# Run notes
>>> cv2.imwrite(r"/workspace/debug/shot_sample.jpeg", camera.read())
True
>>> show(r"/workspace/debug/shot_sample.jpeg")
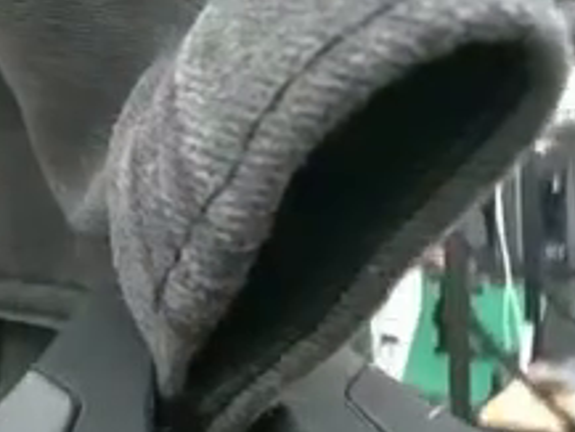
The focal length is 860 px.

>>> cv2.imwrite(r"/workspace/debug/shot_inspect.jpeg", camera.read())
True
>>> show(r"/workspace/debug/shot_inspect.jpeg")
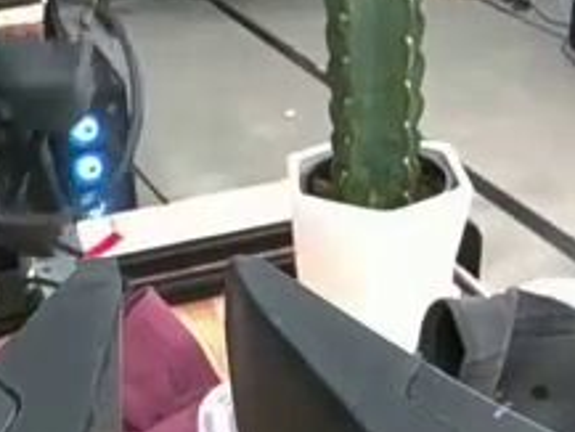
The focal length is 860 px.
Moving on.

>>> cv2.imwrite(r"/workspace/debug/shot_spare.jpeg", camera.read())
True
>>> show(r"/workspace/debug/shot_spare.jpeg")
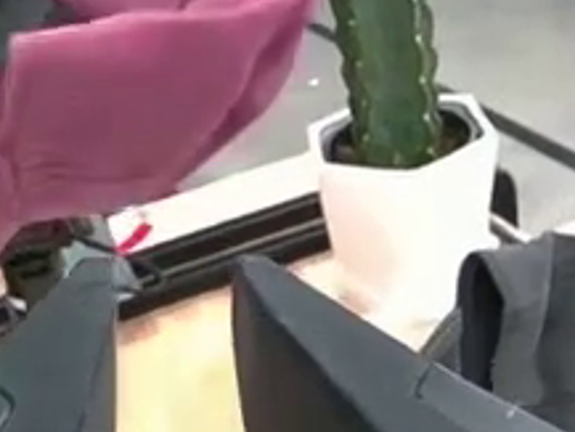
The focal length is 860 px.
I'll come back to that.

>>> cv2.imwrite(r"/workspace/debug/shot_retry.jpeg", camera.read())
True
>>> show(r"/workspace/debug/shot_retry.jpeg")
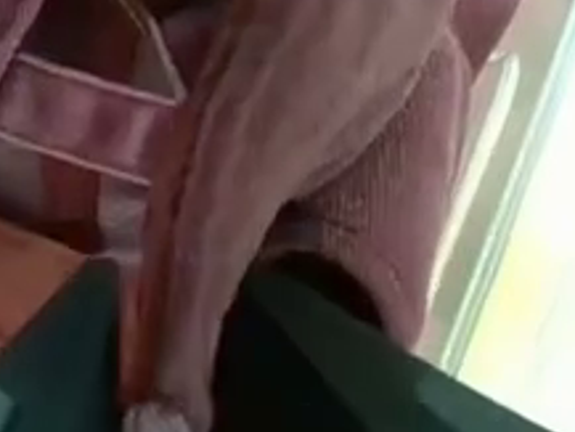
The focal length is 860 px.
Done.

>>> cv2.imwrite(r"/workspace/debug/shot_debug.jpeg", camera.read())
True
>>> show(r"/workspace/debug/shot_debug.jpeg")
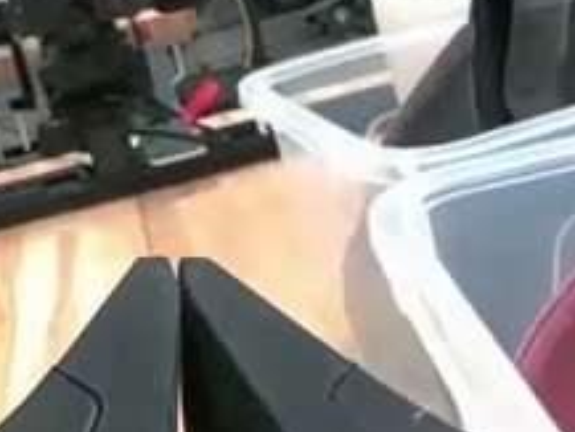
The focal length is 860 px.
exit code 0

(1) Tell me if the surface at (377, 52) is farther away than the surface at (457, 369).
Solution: Yes.
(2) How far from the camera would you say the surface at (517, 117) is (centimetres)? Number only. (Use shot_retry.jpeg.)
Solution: 27.0
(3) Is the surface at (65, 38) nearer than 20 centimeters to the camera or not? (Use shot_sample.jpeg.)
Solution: Yes.
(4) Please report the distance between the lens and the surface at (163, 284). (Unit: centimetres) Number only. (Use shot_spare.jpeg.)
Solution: 76.6
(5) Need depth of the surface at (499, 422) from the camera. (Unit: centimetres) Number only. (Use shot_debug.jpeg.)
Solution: 17.3
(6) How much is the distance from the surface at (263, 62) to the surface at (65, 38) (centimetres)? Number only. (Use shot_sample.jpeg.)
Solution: 7.2
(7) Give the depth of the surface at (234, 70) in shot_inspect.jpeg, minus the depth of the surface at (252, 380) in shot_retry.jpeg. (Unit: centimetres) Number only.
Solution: 369.3
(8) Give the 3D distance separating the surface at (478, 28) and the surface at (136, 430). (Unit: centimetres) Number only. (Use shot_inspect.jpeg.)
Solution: 387.7
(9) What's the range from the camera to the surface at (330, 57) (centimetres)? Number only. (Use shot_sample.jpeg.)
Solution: 6.6
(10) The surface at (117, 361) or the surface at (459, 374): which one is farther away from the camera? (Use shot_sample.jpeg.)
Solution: surface at (459, 374)
